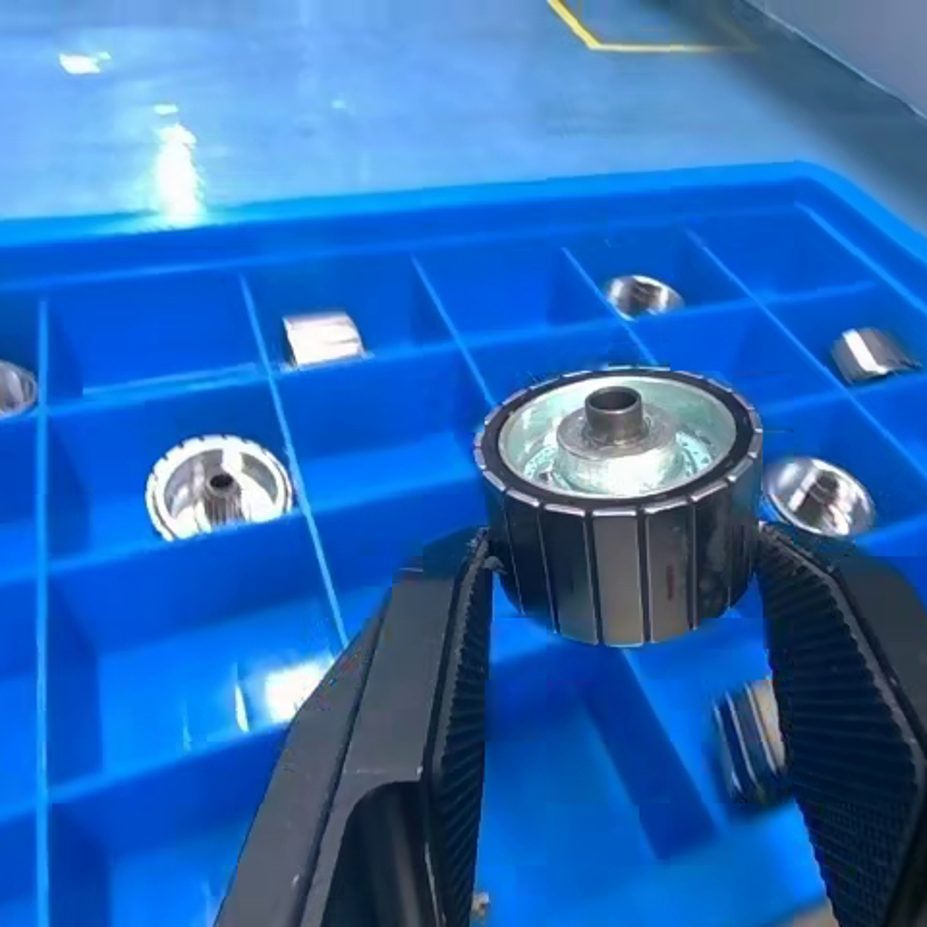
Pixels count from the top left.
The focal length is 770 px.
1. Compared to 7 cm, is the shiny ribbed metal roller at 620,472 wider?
no
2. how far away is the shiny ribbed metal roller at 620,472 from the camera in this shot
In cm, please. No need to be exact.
9
